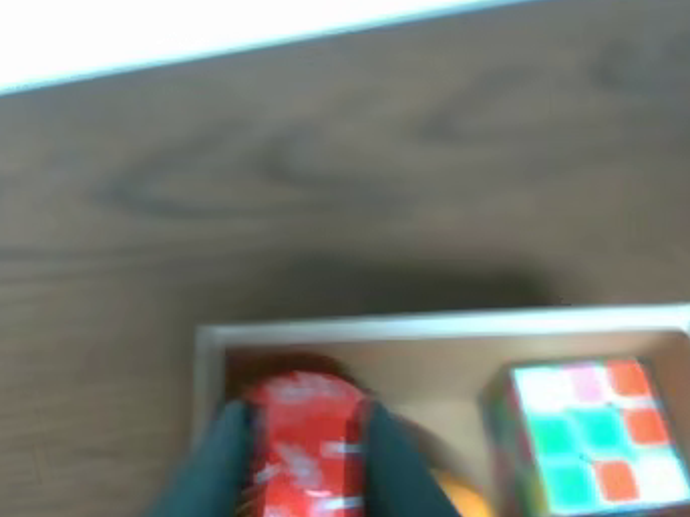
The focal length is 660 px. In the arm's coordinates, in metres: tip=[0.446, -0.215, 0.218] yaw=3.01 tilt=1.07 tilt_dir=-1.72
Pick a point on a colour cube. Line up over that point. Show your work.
Colour cube: at (586, 455)
Spot straight below the gripper: below the picture
Error right in the picture ≈ 0.120 m
Error up in the picture ≈ 0.039 m
Picture right, in the arm's axes = (cos(yaw), sin(yaw)) = (cos(3.01), sin(3.01)) = (-0.991, 0.131)
Picture up, in the arm's axes = (-sin(yaw), cos(yaw)) = (-0.131, -0.991)
Move = error right * picture right + error up * picture up = 0.120 * (-0.991, 0.131) + 0.039 * (-0.131, -0.991) = (-0.124, -0.023) m
Target = tip + move = (0.446, -0.215) + (-0.124, -0.023) = (0.322, -0.238) m
Length of the move = sqrt((-0.124)^2 + (-0.023)^2) = 0.126 m
Lined up before moving (within 0.02 m)? 0.126 >= 0.02, so no
